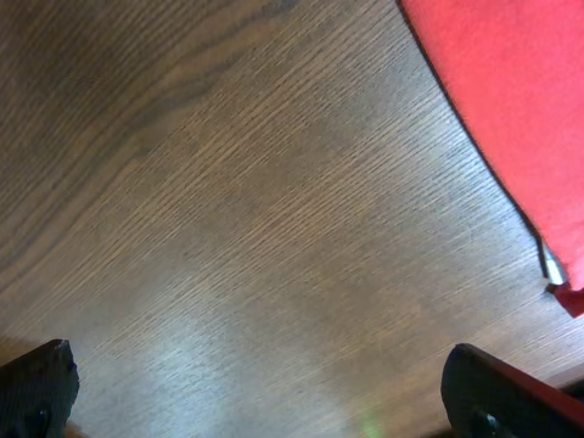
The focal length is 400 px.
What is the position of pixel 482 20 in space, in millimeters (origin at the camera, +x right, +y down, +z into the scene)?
(76, -80, 164)

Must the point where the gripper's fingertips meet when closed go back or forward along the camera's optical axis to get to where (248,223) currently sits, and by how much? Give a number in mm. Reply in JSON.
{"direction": "forward", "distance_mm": 119}

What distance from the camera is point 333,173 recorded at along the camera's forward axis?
201mm

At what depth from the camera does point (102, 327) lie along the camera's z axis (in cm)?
24.8

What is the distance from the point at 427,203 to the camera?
0.213 meters

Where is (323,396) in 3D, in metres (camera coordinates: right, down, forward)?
(0.022, 0.129, 0.290)

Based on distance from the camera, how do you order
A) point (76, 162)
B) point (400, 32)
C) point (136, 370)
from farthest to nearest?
point (136, 370) → point (76, 162) → point (400, 32)

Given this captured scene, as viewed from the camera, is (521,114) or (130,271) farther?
(130,271)

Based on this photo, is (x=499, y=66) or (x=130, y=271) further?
(x=130, y=271)

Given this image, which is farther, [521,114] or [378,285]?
[378,285]

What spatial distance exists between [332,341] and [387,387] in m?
0.064

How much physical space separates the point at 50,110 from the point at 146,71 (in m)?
0.052

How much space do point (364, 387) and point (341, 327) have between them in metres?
0.063

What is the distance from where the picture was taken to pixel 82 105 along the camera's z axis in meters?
0.177

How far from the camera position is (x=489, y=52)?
0.560 ft

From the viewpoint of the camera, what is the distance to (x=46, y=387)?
7.8 cm

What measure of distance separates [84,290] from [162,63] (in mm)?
146

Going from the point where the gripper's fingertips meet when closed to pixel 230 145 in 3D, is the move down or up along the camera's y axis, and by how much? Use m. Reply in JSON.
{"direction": "up", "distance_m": 0.070}

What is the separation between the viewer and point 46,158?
0.619ft

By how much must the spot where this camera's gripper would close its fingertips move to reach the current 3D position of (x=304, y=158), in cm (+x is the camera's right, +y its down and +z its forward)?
(1.4, -6.4, 10.1)

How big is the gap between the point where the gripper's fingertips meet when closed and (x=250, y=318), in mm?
158

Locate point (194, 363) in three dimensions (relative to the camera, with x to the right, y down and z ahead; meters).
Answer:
(-0.068, 0.100, 0.268)

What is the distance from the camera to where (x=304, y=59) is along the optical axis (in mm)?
173

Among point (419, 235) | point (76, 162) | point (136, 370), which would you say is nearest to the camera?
point (76, 162)

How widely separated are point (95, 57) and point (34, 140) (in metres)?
0.054

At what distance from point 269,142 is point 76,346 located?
0.636 feet

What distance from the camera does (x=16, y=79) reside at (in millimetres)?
169
